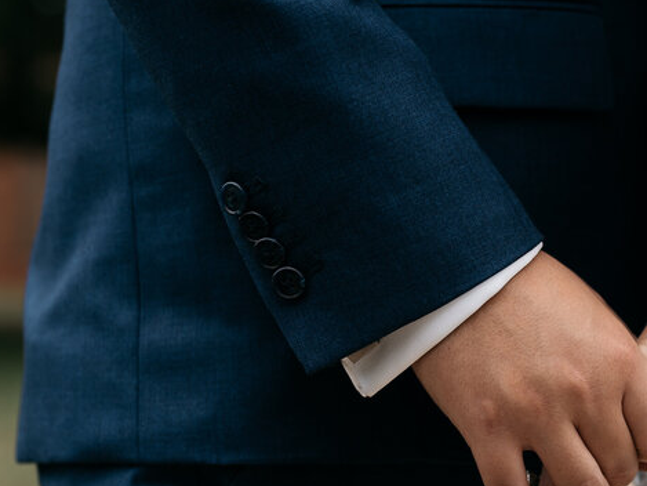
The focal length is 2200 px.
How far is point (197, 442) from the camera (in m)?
1.06
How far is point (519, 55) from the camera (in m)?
1.06
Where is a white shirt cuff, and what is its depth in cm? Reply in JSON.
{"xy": [424, 333], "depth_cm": 100.3}
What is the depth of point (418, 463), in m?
1.09
